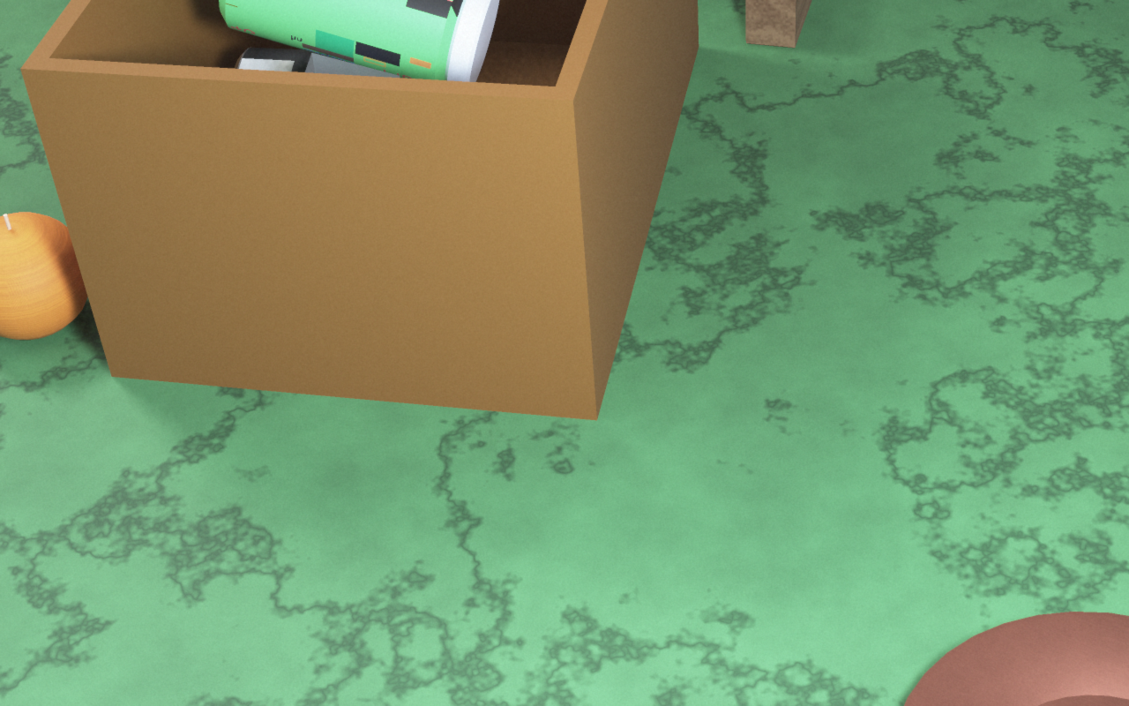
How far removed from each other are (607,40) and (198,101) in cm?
22.1

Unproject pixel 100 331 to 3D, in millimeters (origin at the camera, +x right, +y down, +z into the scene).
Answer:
(-275, -13, 1142)

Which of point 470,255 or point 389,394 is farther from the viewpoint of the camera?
point 389,394

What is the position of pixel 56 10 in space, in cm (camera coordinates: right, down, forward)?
(-39.6, -26.7, 150.1)

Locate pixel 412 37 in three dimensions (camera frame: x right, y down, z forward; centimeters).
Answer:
(-8.8, -18.2, 110.8)

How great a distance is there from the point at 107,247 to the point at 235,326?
0.086 meters

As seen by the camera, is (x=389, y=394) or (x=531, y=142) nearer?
(x=531, y=142)

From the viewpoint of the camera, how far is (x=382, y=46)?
3.657ft

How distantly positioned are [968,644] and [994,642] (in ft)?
0.043

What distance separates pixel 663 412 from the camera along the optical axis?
1110 millimetres

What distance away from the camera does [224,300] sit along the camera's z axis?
3.625 feet

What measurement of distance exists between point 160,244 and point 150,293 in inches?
1.56

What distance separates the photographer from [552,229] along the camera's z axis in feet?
3.354

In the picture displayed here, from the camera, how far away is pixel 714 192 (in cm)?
126.6

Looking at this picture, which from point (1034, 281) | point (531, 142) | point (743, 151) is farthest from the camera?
point (743, 151)

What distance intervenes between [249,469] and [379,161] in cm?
20.4

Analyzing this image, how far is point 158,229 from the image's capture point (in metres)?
1.079

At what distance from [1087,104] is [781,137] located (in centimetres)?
21.0

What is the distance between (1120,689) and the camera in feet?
3.061

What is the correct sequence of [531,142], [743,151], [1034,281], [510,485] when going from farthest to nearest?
[743,151] > [1034,281] > [510,485] > [531,142]

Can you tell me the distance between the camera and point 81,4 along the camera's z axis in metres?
1.068

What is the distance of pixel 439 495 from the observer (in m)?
1.071
